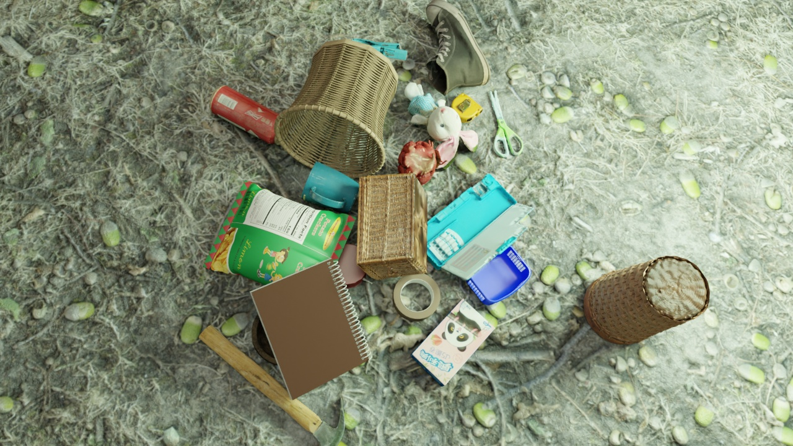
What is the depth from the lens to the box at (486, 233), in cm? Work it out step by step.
Opposite edges: (432, 263), (513, 198)
Physical span across the view ~ 21.6 cm
Apparent span = sqrt((513 - 432)**2 + (263 - 198)**2) = 104 px
Focal length ~ 570 px
Depth = focal length * physical span / apparent span = 570 * 21.6 / 104 = 118.4 cm
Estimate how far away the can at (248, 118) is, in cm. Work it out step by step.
Opposite edges: (213, 96), (274, 129)
Physical span across the view ~ 14.9 cm
Apparent span = sqrt((274 - 213)**2 + (129 - 96)**2) = 69 px
Depth = focal length * physical span / apparent span = 570 * 14.9 / 69 = 123.1 cm
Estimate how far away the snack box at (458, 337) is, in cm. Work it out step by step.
Opposite edges: (479, 313), (426, 370)
Physical span across the view ~ 15.4 cm
Apparent span = sqrt((479 - 426)**2 + (370 - 313)**2) = 78 px
Depth = focal length * physical span / apparent span = 570 * 15.4 / 78 = 112.5 cm
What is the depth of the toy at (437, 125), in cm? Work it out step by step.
Opposite edges: (410, 82), (454, 156)
Physical span across the view ~ 18.9 cm
Apparent span = sqrt((454 - 410)**2 + (156 - 82)**2) = 86 px
Depth = focal length * physical span / apparent span = 570 * 18.9 / 86 = 125.3 cm
